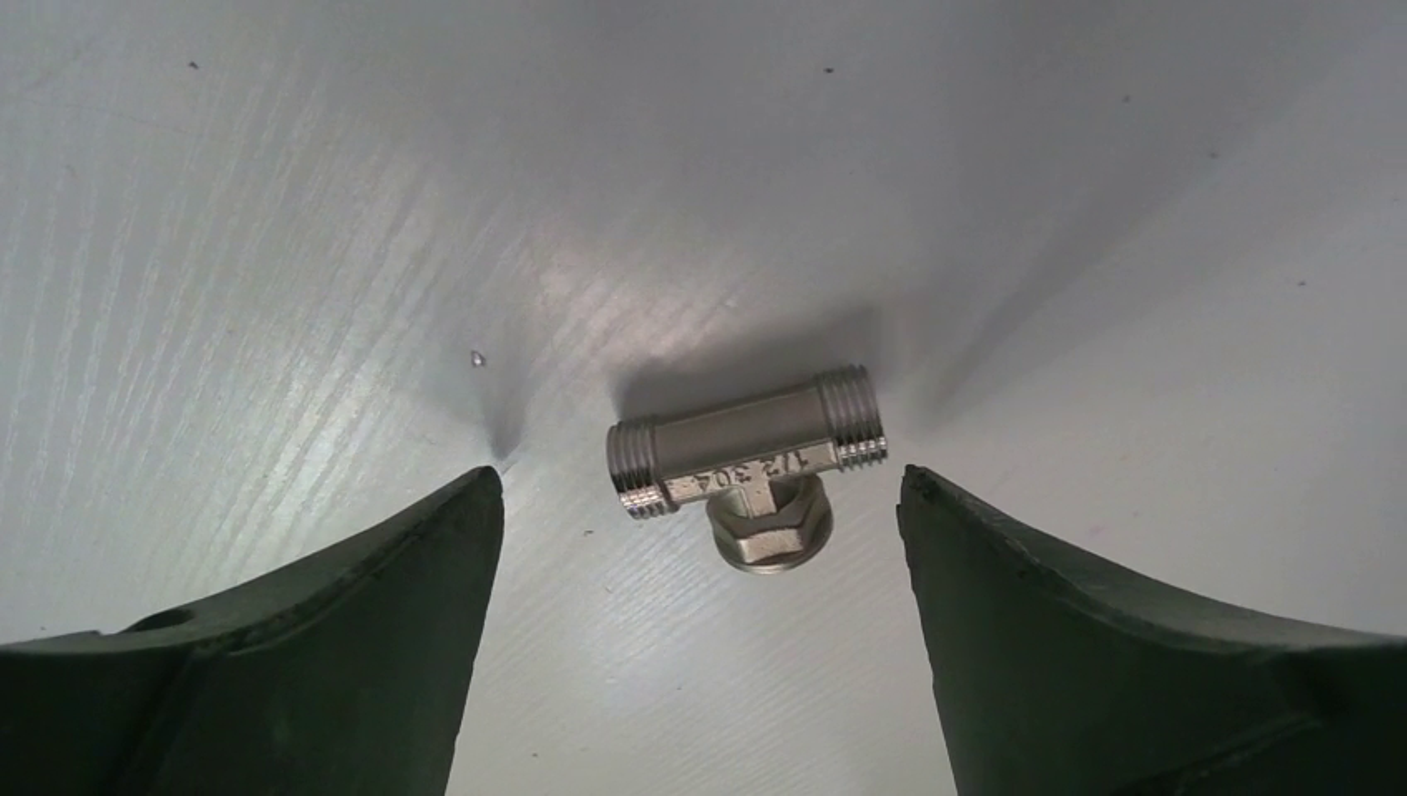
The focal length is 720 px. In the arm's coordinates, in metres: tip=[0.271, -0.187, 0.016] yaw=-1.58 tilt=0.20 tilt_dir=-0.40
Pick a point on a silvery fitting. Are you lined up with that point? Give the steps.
Silvery fitting: at (749, 461)
Spot straight below the gripper: (699, 485)
Gap right in the picture ≈ 0.009 m
Gap up in the picture ≈ 0.012 m
Picture right, in the arm's axes = (cos(yaw), sin(yaw)) = (cos(-1.58), sin(-1.58)) = (-0.009, -1.000)
Picture up, in the arm's axes = (-sin(yaw), cos(yaw)) = (1.000, -0.009)
Move = gap right × picture right + gap up × picture up = 0.009 × (-0.009, -1.000) + 0.012 × (1.000, -0.009) = (0.012, -0.009) m
Target = tip + move = (0.271, -0.187) + (0.012, -0.009) = (0.283, -0.196) m
Distance to move = √(0.012² + (-0.009)²) = 0.015 m
Lined up (within 0.02 m)? 0.015 < 0.02, so yes
